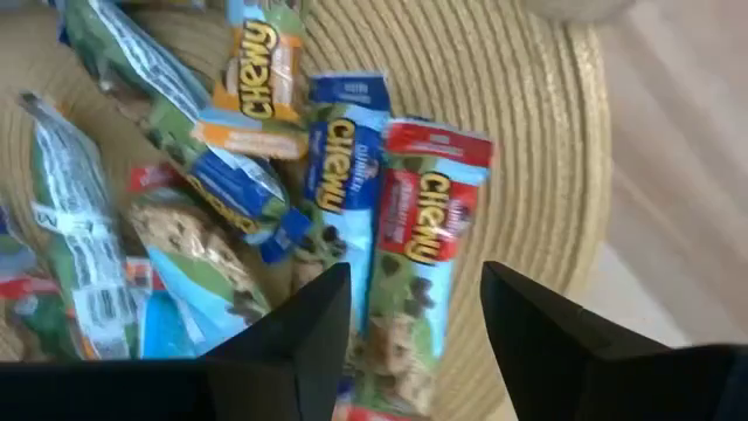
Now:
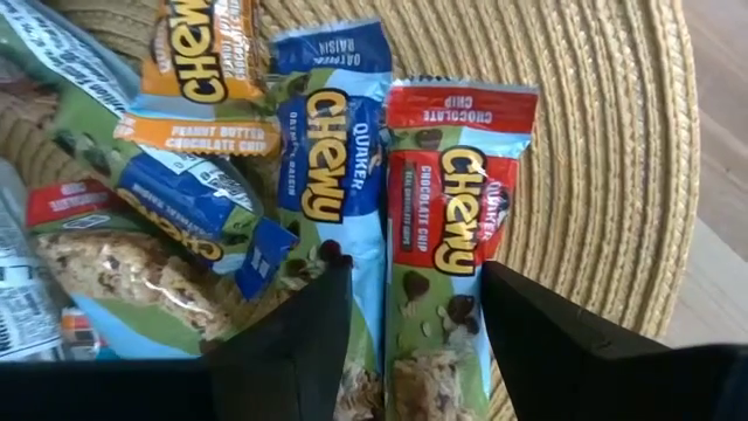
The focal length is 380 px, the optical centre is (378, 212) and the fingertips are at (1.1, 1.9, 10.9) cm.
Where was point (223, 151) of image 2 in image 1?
[265, 154]
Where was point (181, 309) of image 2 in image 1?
[223, 266]
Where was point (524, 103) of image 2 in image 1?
[485, 147]
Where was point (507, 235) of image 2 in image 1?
[466, 240]
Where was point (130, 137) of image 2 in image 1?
[200, 138]
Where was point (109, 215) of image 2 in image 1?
[177, 192]
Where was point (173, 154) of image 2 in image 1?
[230, 154]
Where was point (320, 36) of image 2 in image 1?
[345, 79]
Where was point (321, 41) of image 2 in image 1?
[346, 83]
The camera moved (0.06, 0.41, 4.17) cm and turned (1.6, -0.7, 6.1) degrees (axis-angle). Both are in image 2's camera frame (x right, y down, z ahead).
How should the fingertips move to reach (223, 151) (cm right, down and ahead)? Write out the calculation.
Match in image 1: (265, 154)
Lens distortion: small
With the camera's turn undone = (265, 154) rotated by (-1.6, 0.7, -6.1) degrees = (265, 177)
Parallax in x = 265 - 223 = 42 px
Pixels from centre = 265 - 378 = -113 px
Depth = (focal length * move right - pixels from centre * move ahead) / parallax = (380 * 0.06 - (-113) * 4.17) / 42 = (22.8 - (-471.21)) / 42 = 494.01 / 42 = 11.8 cm
Right of the camera = (x - centre x) * depth / focal length = (223 - 378) * 11.8 / 380 = -4.8 cm
Down from the camera = (y - centre y) * depth / focal length = (151 - 212) * 11.8 / 380 = -1.9 cm
From the fingertips = (right, down, depth) - fingertips = (-4.8, -1.9, 11.8) - (1.1, 1.9, 10.9) = (-5.9, -3.8, 0.9) cm
Would the fingertips close on that exact spot? no
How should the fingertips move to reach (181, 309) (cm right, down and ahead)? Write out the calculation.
Match in image 1: (223, 266)
Lens distortion: small
With the camera's turn undone = (223, 266) rotated by (-1.6, 0.7, -6.1) degrees = (235, 293)
Parallax in x = 235 - 181 = 54 px
Pixels from centre = 235 - 378 = -143 px
Depth = (focal length * move right - pixels from centre * move ahead) / parallax = (380 * 0.06 - (-143) * 4.17) / 54 = (22.8 - (-596.31)) / 54 = 619.11 / 54 = 11.5 cm
Right of the camera = (x - centre x) * depth / focal length = (181 - 378) * 11.5 / 380 = -6.0 cm
Down from the camera = (y - centre y) * depth / focal length = (309 - 212) * 11.5 / 380 = 2.9 cm
From the fingertips = (right, down, depth) - fingertips = (-6.0, 2.9, 11.5) - (1.1, 1.9, 10.9) = (-7.1, 1.0, 0.6) cm
Would the fingertips close on that exact spot? no
